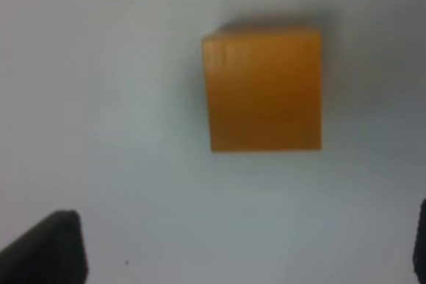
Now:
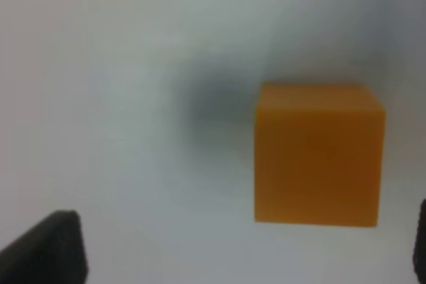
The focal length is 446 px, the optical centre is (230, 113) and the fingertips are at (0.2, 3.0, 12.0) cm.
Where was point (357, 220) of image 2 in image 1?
[303, 142]
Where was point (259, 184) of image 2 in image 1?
[214, 117]
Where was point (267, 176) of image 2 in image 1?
[220, 109]
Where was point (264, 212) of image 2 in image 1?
[219, 142]
